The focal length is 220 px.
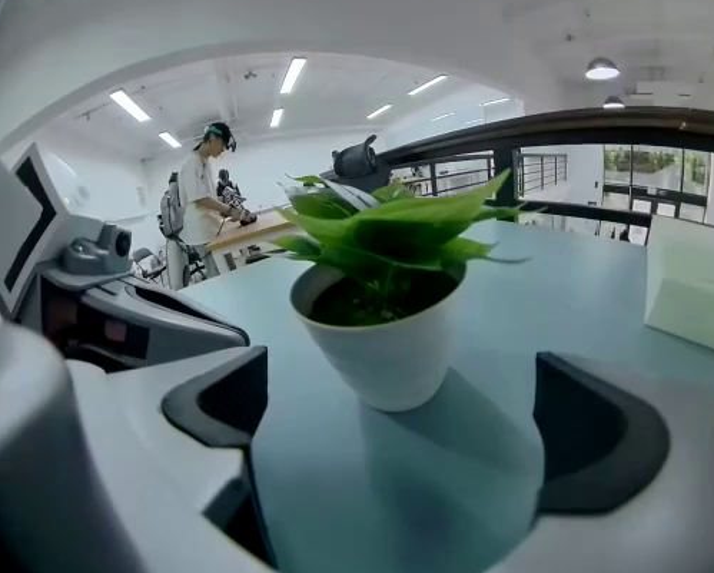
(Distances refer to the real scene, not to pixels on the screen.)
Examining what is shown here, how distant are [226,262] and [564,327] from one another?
144.8 cm

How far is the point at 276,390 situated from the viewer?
0.193 meters

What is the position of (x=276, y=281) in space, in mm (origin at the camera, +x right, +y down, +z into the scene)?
(-157, -7, 422)

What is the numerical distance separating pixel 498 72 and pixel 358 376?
4325mm

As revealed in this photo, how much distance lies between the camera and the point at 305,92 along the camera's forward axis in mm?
3844

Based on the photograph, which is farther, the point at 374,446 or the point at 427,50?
the point at 427,50

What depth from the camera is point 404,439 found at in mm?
130

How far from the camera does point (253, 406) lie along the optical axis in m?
0.101

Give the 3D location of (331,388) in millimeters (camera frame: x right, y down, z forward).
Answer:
(-23, 88, 184)

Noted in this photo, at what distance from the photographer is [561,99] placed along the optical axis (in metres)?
2.607

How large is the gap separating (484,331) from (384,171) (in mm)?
736

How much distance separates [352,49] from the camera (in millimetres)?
1306

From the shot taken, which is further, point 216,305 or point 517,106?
point 517,106

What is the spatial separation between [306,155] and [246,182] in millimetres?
1927

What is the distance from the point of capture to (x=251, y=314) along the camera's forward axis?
1.072 feet

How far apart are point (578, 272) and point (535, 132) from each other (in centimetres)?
38.3

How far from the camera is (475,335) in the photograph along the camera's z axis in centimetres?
18.7

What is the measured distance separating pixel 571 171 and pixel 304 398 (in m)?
7.973

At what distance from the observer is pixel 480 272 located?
279 millimetres

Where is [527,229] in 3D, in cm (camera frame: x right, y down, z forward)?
(37.0, -11.3, 36.7)

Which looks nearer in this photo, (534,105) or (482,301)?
(482,301)

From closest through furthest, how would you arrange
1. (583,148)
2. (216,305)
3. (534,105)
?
1. (216,305)
2. (534,105)
3. (583,148)

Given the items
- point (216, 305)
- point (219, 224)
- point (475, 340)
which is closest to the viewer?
point (475, 340)
